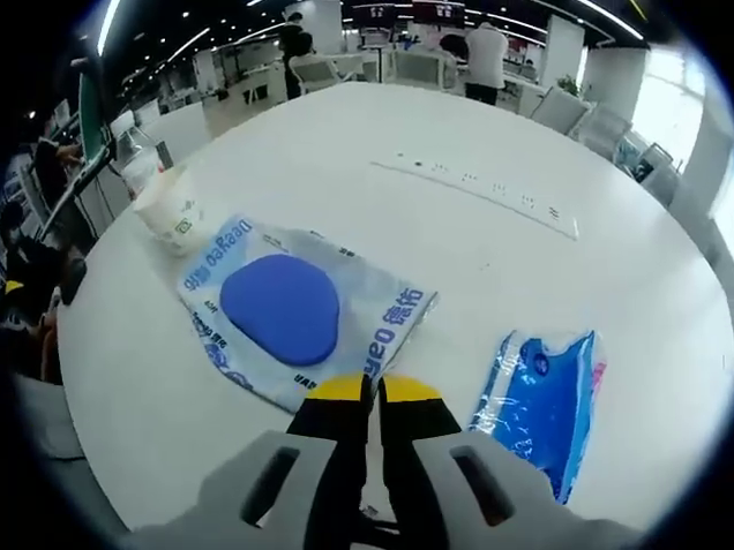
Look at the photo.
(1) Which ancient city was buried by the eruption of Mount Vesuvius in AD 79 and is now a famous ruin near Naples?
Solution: Pompeii
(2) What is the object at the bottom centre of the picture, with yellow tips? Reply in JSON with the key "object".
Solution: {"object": "gripper"}
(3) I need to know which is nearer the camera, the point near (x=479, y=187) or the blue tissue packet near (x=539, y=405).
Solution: blue tissue packet
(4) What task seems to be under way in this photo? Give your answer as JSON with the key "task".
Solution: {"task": "using a gripper to handle items on a tabletop, apparently reaching for a plastic packet"}
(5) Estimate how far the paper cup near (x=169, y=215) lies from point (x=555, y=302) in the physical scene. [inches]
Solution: 14.8
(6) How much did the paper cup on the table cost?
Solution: The photo can't tell us what the cup cost.
